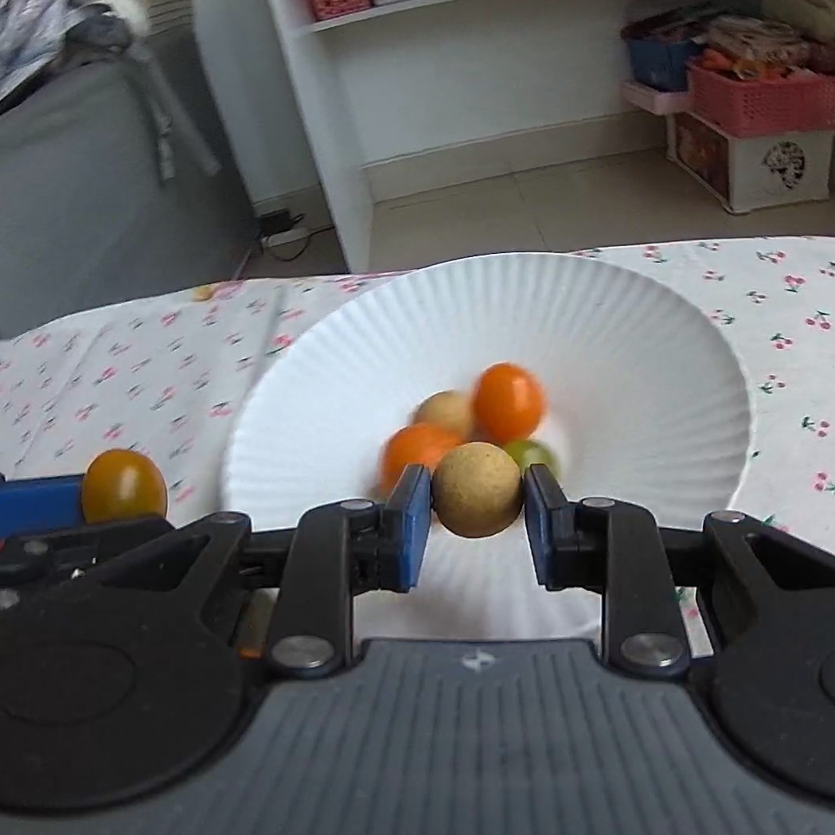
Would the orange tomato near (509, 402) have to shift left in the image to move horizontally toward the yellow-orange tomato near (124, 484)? yes
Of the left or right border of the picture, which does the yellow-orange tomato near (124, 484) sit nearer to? left
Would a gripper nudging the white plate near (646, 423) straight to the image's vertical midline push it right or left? left
